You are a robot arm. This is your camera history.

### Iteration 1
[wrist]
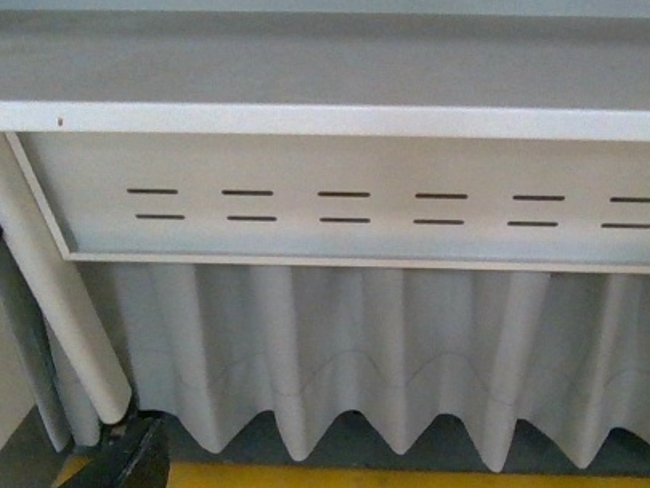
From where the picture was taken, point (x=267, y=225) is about 605mm away.

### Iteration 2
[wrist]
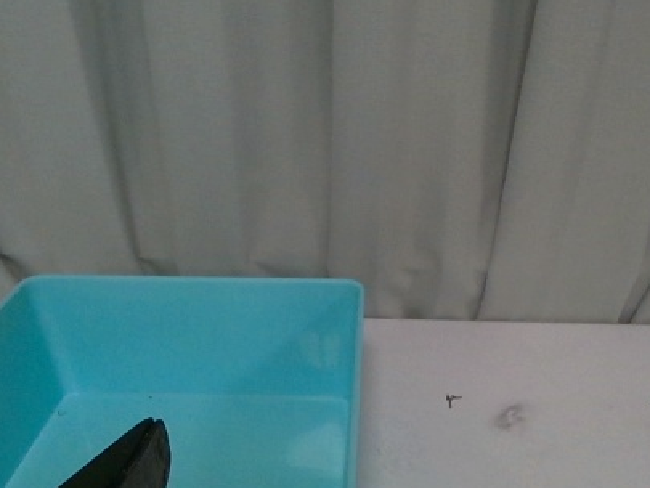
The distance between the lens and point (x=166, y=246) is 554mm.

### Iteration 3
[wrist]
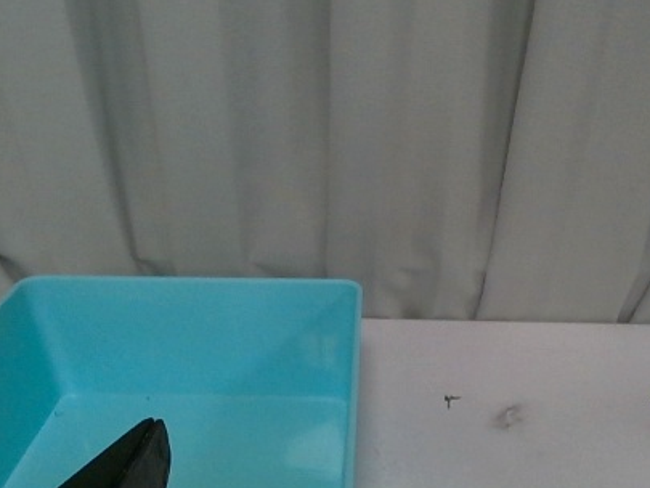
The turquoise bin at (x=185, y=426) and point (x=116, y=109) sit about 241mm from each other.
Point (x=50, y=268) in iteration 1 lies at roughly 594mm from the camera.

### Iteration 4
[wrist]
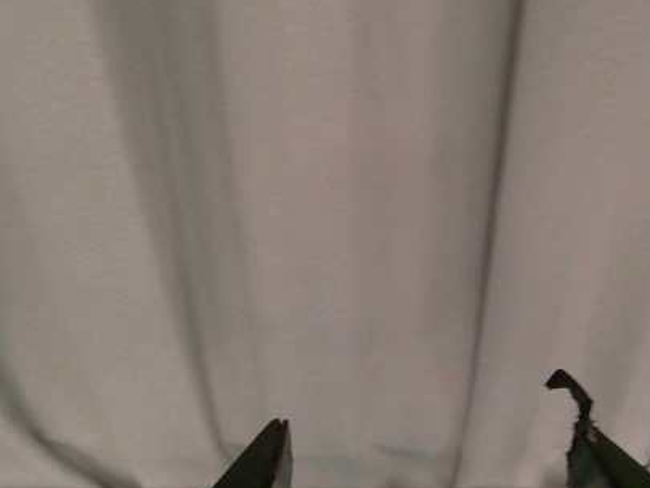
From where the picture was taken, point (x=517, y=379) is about 377mm away.
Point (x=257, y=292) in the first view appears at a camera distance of 702mm.
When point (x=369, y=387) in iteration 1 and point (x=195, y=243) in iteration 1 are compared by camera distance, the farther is point (x=369, y=387) in iteration 1.
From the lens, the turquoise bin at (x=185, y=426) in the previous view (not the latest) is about 463mm away.
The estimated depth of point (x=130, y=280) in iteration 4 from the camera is 339mm.
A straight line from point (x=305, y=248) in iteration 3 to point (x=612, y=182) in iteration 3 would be 250mm long.
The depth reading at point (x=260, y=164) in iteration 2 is 507mm.
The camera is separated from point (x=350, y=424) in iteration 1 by 861mm.
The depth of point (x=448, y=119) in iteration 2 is 474mm.
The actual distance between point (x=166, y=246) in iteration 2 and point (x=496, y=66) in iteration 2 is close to 303mm.
